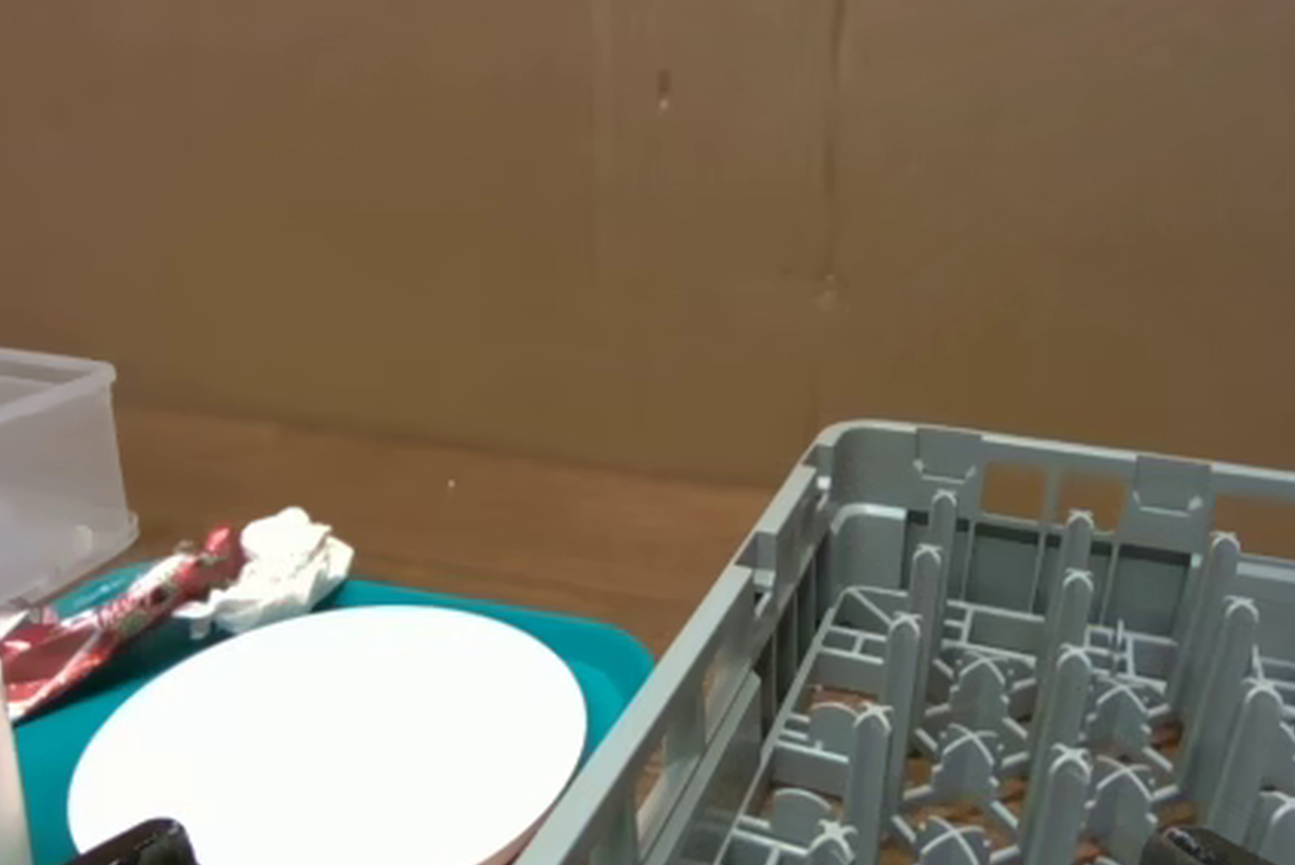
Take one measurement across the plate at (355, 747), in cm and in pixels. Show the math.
Physical size ~ 18.3 cm
Edge pixels: (78, 844), (582, 707)
Size in the image = sqrt((582 - 78)**2 + (844 - 707)**2) = 522 px
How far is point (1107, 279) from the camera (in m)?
0.543
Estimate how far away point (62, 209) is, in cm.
78.9
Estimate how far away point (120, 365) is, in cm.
83.3
